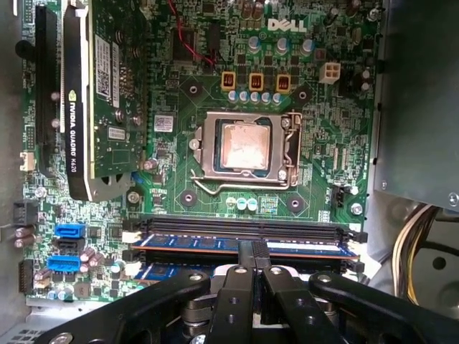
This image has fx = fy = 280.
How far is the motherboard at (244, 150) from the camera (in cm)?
19.6
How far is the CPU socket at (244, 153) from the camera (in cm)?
19.0
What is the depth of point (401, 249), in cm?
19.9
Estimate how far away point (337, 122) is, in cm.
19.4
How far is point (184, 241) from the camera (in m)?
0.184
